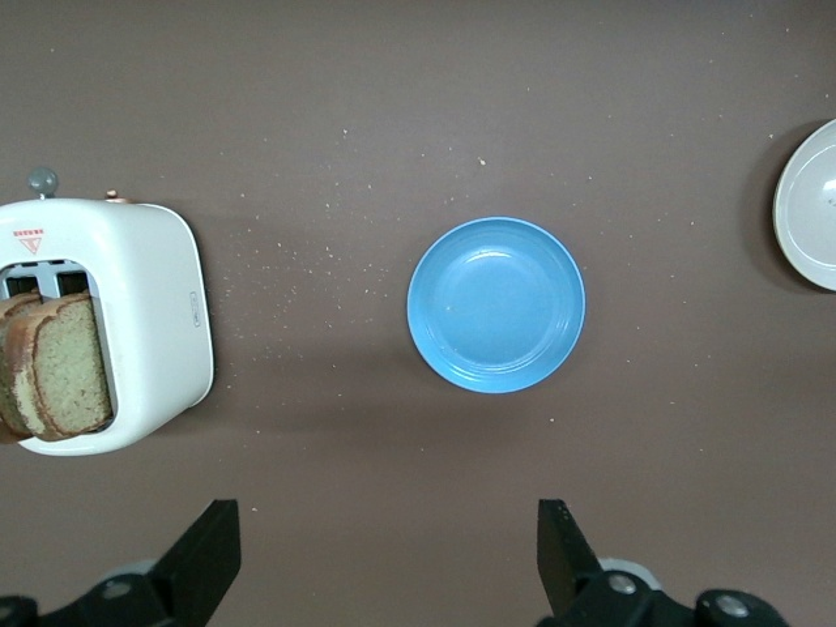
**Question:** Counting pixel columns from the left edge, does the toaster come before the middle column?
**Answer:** yes

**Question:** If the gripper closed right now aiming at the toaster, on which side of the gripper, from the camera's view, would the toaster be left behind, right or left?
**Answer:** left

